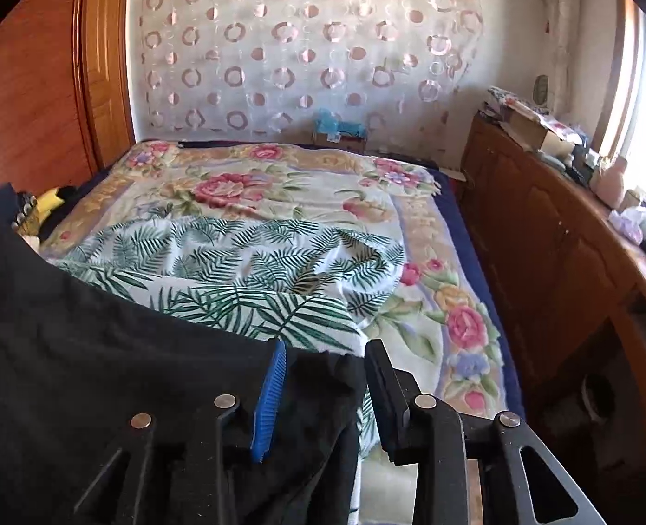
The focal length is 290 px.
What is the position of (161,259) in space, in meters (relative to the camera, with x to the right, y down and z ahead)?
(-0.387, -0.012, 0.617)

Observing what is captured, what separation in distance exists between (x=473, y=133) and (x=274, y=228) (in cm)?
153.1

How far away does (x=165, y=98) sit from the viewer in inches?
61.97

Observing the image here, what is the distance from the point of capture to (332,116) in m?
1.64

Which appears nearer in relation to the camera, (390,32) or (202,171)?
(202,171)

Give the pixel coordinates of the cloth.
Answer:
(322,405)

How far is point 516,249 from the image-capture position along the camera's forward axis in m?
1.11

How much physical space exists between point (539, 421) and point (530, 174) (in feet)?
3.46

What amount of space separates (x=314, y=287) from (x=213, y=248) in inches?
10.84

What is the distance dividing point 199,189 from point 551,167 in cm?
145.7

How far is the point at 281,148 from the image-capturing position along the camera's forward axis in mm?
1177

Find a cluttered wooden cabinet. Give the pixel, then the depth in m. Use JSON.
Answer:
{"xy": [559, 238], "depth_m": 0.833}

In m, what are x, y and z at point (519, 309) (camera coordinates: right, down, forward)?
(0.868, 0.199, 1.046)

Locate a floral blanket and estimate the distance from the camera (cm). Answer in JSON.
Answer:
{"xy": [243, 187], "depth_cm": 93.7}

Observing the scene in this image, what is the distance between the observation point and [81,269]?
0.878 ft

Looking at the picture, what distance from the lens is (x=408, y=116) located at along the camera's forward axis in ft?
5.20

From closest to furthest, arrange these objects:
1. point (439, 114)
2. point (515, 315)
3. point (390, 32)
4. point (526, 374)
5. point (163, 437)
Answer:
point (163, 437) → point (526, 374) → point (515, 315) → point (390, 32) → point (439, 114)

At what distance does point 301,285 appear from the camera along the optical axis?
61.2cm

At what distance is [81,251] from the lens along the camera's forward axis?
0.60m

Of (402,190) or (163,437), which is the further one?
(402,190)
